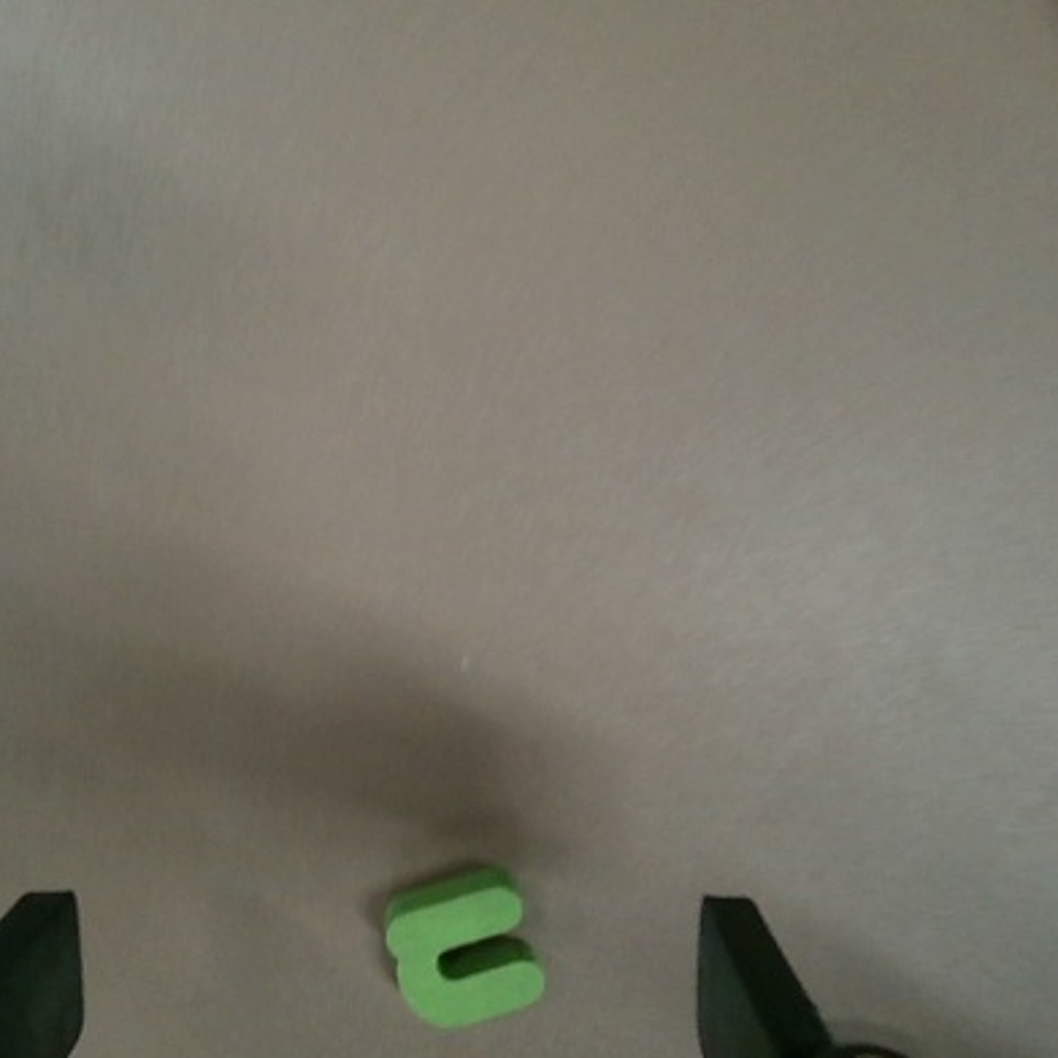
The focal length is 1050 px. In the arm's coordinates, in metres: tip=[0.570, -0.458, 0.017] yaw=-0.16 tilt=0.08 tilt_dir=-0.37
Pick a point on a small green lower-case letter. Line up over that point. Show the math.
Small green lower-case letter: pixel (466, 972)
Spot straight below the gripper: (387, 917)
Error right in the image: about 0.013 m
Error up in the image: about -0.011 m
Image right, in the arm's axes = (cos(yaw), sin(yaw)) = (cos(-0.16), sin(-0.16)) = (0.987, -0.159)
Image up, in the arm's axes = (-sin(yaw), cos(yaw)) = (0.159, 0.987)
Move = error right * image right + error up * image up = 0.013 * (0.987, -0.159) + (-0.011) * (0.159, 0.987) = (0.011, -0.013) m
New position = tip + move = (0.570, -0.458) + (0.011, -0.013) = (0.581, -0.471) m
Distance to move = sqrt(0.011^2 + (-0.013)^2) = 0.017 m
Lined up before the move (within 0.02 m)? 0.017 < 0.02, so yes
